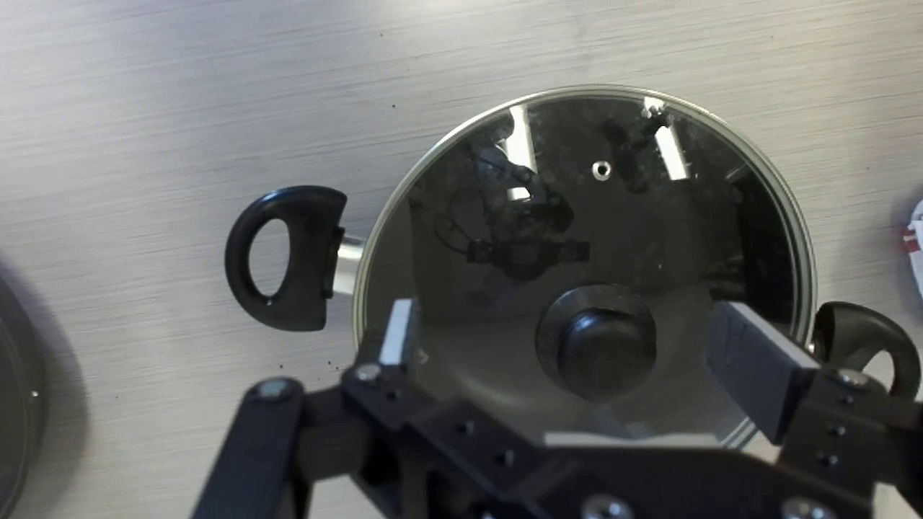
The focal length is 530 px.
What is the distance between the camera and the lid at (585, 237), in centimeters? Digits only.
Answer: 28.1
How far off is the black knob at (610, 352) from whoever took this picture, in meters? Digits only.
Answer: 0.255
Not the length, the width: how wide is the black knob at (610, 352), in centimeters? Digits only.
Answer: 6.0
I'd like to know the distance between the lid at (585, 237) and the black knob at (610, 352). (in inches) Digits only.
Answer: 2.5
